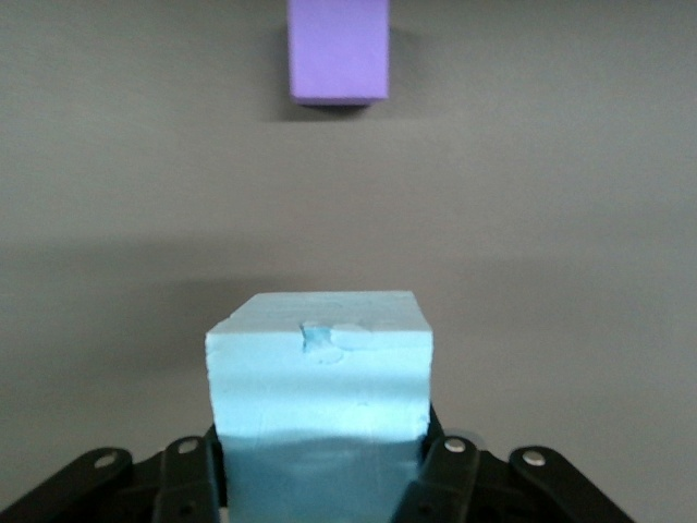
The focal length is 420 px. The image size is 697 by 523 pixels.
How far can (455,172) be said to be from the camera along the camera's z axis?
0.358 metres

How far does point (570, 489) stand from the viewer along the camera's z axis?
3.72 inches

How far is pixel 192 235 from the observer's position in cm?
34.6

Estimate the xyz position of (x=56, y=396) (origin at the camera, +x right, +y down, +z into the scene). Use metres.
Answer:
(-0.261, 0.117, 0.369)

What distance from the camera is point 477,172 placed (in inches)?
14.17

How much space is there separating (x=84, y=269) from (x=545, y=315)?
1.355 feet

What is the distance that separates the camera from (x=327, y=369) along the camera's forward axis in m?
0.108

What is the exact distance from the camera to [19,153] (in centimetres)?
31.5

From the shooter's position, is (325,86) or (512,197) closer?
(325,86)

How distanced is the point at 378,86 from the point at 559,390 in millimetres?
351

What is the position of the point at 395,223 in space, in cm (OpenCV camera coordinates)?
(3.8, -3.4, 36.4)

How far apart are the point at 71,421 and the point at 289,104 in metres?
0.339

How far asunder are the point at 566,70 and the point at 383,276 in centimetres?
23.0

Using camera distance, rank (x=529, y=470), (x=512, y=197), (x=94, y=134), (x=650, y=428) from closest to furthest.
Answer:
1. (x=529, y=470)
2. (x=94, y=134)
3. (x=512, y=197)
4. (x=650, y=428)

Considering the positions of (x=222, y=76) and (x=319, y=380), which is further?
(x=222, y=76)

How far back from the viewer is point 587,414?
1.452 ft

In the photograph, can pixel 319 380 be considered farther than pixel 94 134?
No

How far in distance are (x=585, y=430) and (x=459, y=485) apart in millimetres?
440

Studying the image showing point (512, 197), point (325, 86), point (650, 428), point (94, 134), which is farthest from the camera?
point (650, 428)

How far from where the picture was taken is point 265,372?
0.356 ft

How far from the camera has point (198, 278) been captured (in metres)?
0.356

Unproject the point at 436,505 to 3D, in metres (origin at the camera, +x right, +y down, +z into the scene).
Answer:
(0.017, 0.049, 0.085)
